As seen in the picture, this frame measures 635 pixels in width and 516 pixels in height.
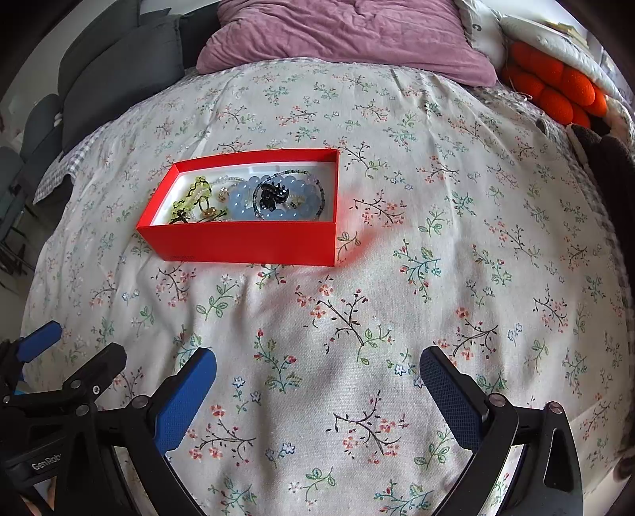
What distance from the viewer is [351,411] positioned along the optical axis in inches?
5.99

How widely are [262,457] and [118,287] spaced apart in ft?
0.748

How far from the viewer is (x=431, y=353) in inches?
3.85

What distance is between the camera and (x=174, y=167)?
21.3 centimetres

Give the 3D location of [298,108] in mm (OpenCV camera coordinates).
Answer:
(-31, -262, 310)

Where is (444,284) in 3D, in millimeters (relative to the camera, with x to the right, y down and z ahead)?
(109, 4, 194)

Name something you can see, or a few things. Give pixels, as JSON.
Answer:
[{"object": "mauve pillow", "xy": [341, 35]}]

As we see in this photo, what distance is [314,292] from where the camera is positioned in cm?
19.6

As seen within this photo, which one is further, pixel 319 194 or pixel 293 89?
pixel 293 89

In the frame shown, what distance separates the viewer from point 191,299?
0.201 metres

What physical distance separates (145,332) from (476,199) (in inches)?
15.07

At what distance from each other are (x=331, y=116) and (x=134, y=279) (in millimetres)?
335

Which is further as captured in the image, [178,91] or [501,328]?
[178,91]

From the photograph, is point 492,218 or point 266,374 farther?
point 492,218

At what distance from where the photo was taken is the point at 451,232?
0.217 metres

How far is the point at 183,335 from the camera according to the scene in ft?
0.618

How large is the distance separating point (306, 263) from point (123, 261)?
21.6 centimetres

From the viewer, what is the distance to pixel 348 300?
0.193 metres
